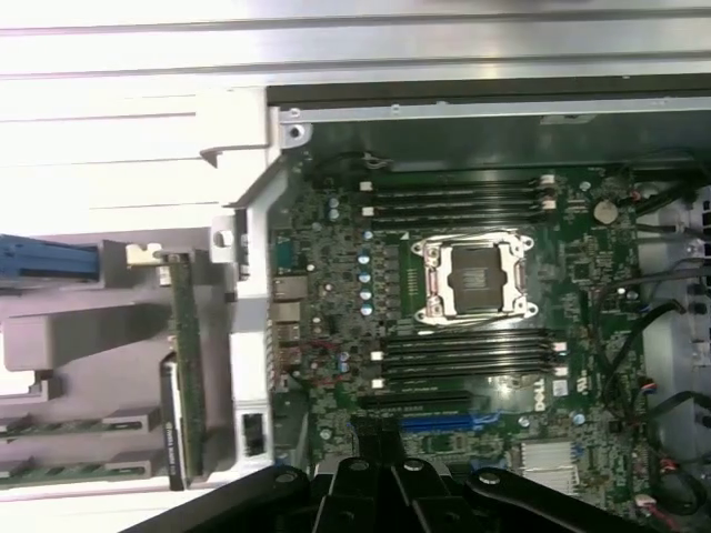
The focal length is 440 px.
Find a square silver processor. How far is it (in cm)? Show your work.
Pixel: (474, 274)
Opposite edges: (426, 281), (523, 275)
Size in pixels = sqrt((523 - 426)^2 + (281 - 275)^2) = 97 px
Real size: about 8.2 cm
Distance = focal length * real size / size in pixels = 440 * 8.2 / 97 = 37.2 cm
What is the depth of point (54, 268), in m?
0.285
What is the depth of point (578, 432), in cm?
36.2
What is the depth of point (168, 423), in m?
0.295
